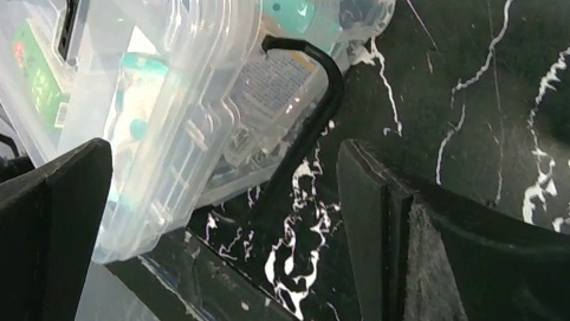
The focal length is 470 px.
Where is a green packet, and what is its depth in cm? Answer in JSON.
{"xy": [50, 78], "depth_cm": 24.0}
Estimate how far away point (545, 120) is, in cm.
19.7
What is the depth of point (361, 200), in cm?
12.1
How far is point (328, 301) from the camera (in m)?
0.299
